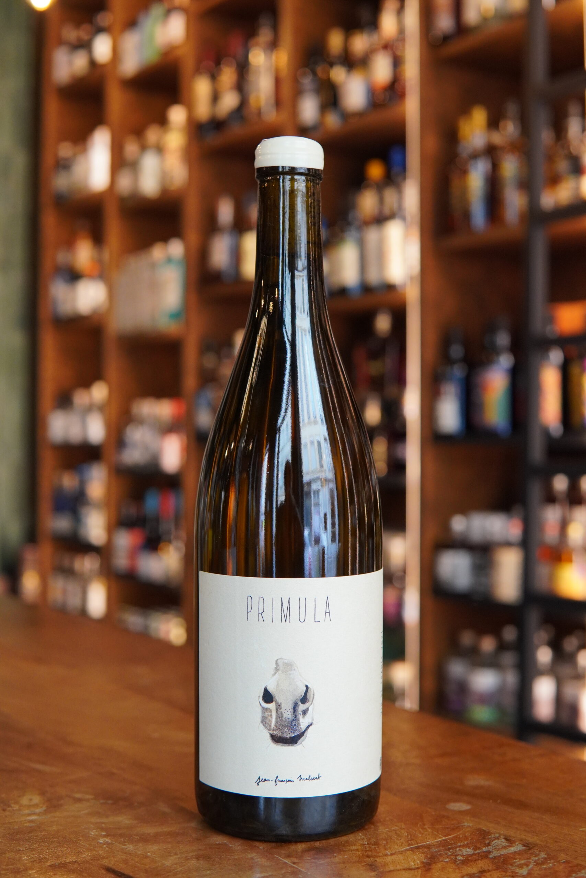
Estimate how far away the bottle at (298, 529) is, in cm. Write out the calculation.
Opposite edges: (290, 135), (285, 840)
True span ≈ 31.3 cm
Span in pixels = √((290 − 285)² + (840 − 135)²) = 705 px
Focal length ≈ 1100 px
Depth = focal length × true span ÷ span in pixels = 1100 × 31.3 ÷ 705 = 48.8 cm
